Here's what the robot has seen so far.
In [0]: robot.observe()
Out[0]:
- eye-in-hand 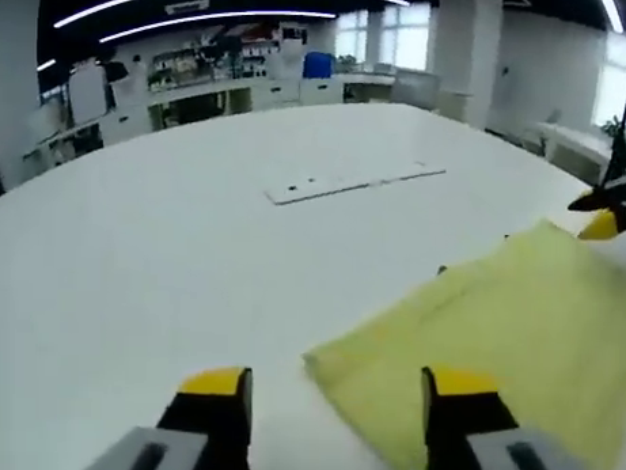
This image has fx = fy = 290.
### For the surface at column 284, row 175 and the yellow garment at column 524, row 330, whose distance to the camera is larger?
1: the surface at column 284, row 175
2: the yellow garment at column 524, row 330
1

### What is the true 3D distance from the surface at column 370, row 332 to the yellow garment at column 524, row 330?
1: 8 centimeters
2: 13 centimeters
2

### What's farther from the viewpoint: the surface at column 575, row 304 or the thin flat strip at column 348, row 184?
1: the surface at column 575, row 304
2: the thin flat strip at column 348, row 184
2

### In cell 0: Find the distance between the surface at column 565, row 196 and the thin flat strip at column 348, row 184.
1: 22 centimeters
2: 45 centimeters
2

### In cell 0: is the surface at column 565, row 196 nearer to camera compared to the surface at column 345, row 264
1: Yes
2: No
2

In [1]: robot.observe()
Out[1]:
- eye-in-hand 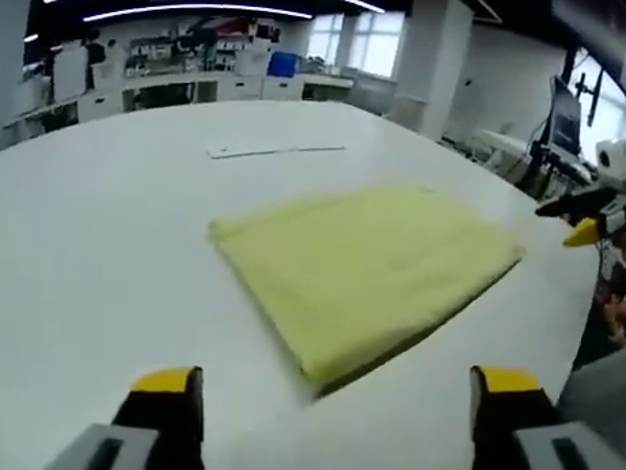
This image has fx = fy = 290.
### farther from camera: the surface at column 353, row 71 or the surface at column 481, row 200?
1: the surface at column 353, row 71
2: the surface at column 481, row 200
1

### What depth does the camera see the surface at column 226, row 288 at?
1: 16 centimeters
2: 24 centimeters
2

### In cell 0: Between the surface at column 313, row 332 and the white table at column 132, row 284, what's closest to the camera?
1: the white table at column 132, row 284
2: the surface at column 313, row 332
2

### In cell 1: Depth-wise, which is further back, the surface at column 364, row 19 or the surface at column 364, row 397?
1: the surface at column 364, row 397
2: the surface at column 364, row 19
2

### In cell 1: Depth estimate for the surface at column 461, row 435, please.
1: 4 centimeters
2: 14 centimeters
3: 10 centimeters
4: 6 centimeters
2

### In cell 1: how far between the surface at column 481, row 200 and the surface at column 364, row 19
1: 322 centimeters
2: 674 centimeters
2

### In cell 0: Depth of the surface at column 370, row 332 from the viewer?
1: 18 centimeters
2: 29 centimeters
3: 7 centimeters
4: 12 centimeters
1

